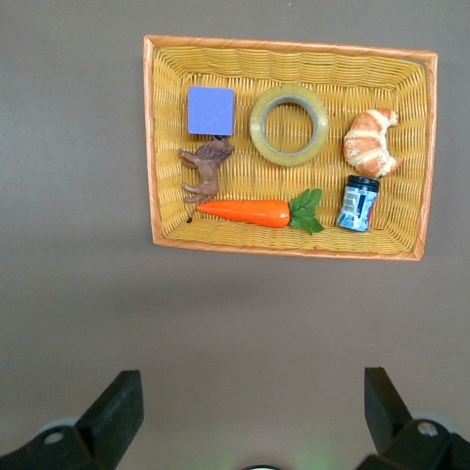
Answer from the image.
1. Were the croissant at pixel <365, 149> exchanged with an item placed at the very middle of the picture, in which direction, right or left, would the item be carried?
right
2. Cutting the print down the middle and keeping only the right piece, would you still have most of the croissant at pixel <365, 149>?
yes
